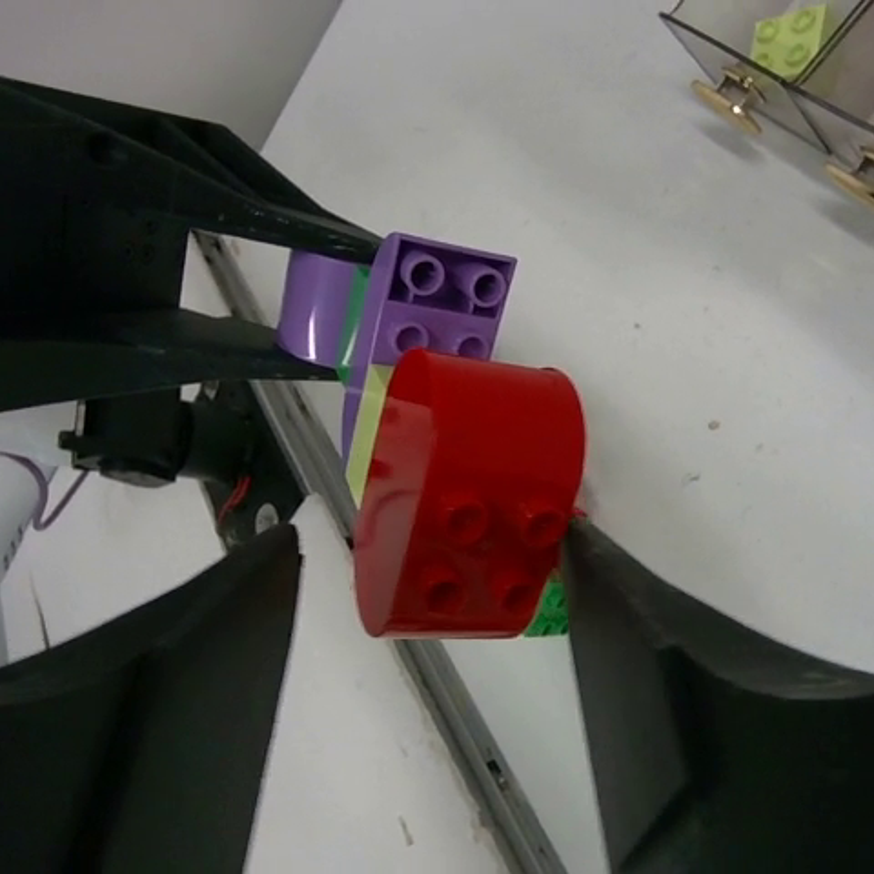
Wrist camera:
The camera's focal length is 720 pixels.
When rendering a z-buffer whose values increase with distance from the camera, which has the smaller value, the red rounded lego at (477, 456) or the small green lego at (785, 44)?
The red rounded lego.
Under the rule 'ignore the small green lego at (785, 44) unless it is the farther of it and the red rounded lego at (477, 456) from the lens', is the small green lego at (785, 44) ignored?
No.
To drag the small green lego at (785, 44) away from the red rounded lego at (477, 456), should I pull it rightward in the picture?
Yes.
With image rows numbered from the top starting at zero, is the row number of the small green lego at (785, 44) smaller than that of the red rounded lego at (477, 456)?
Yes.
